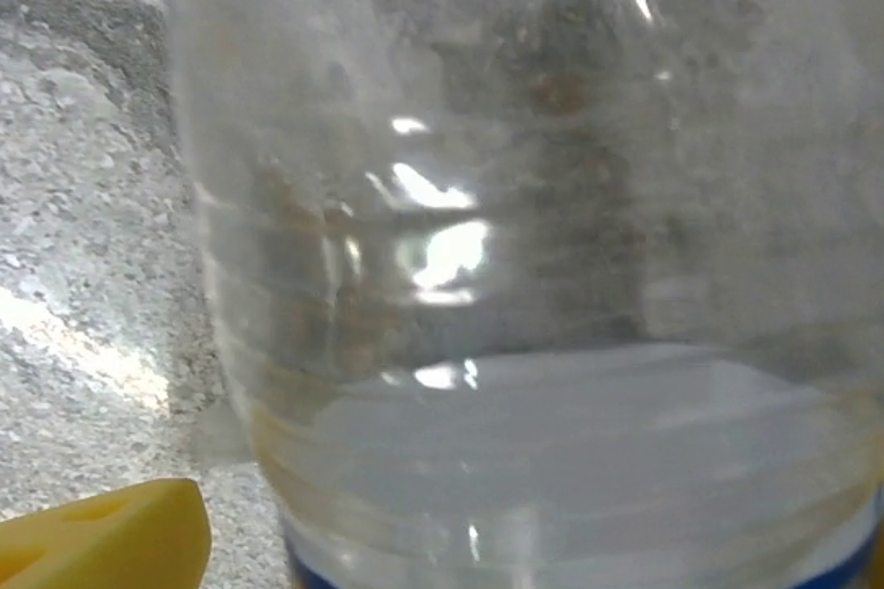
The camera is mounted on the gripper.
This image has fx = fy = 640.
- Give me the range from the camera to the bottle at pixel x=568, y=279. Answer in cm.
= 9.7
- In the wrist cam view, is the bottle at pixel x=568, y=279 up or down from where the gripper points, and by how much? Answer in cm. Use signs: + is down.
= -2.8
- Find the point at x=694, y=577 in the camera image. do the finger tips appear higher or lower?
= higher
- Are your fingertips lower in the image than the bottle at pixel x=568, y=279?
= yes
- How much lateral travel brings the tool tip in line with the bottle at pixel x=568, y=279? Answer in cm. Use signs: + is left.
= -0.9
